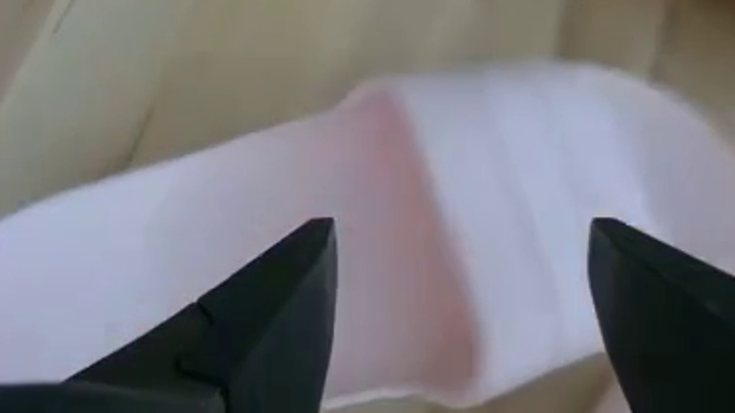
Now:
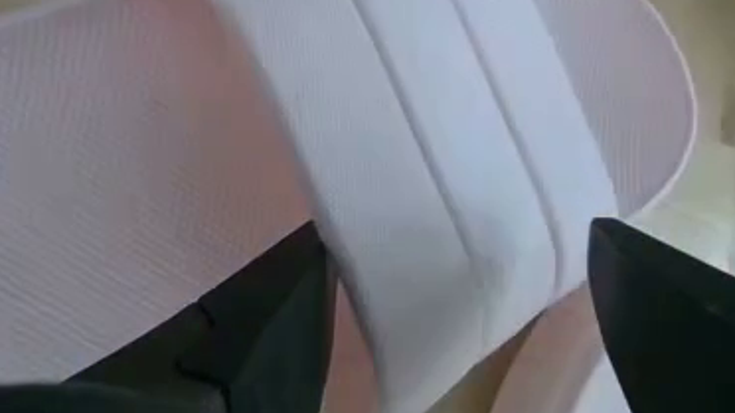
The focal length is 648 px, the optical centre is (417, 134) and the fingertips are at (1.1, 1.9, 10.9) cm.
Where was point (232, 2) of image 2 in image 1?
[418, 124]
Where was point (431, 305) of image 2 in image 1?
[529, 313]
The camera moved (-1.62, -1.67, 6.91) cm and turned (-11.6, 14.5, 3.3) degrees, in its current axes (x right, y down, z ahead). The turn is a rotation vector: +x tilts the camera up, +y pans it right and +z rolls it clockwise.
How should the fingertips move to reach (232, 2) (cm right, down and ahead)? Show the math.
Match in image 1: (418, 124)
Lens distortion: small, but there's too little parallax to triangulate reliably
Depth by eye ~ 10.5 cm
Right of the camera = (x - centre x) * depth / focal length = (232 - 417) * 10.5 / 648 = -3.0 cm
Down from the camera = (y - centre y) * depth / focal length = (2 - 134) * 10.5 / 648 = -2.1 cm
From the fingertips = (right, down, depth) - fingertips = (-3.0, -2.1, 10.5) - (1.1, 1.9, 10.9) = (-4.1, -4.0, -0.4) cm
Between the fingers? no
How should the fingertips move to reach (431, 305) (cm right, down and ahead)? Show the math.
Match in image 1: (529, 313)
Lens distortion: small
Without the rotation = (529, 313) rotated by (11.6, -14.5, -3.3) degrees = (368, 174)
Disparity in y = 174 - 305 = -131 px
Pixels from centre = 174 - 134 = 40 px
Depth = (focal length * move down - pixels from centre * move ahead) / disparity = (648 * (-1.67) - 40 * 6.91) / (-131) = (-1082.16 - 276.4) / (-131) = -1358.56 / (-131) = 10.4 cm
Right of the camera = (x - centre x) * depth / focal length = (431 - 417) * 10.4 / 648 = 0.2 cm
Down from the camera = (y - centre y) * depth / focal length = (305 - 134) * 10.4 / 648 = 2.7 cm
From the fingertips = (right, down, depth) - fingertips = (0.2, 2.7, 10.4) - (1.1, 1.9, 10.9) = (-0.9, 0.8, -0.5) cm
Between the fingers? yes
